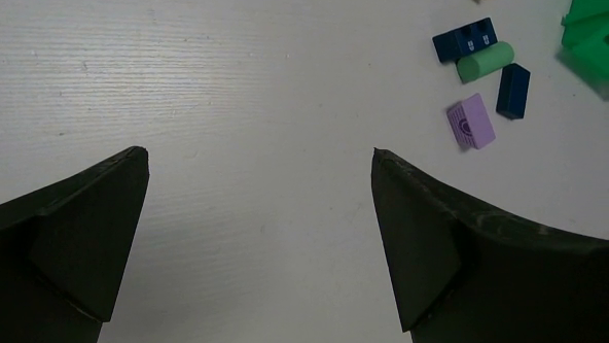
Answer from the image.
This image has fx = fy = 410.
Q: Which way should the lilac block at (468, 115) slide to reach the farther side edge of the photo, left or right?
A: Left
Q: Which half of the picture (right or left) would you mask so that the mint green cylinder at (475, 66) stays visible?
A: Left
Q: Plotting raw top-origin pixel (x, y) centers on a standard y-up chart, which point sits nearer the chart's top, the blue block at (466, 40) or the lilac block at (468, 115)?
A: The lilac block
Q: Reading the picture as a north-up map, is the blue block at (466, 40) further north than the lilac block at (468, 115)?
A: Yes
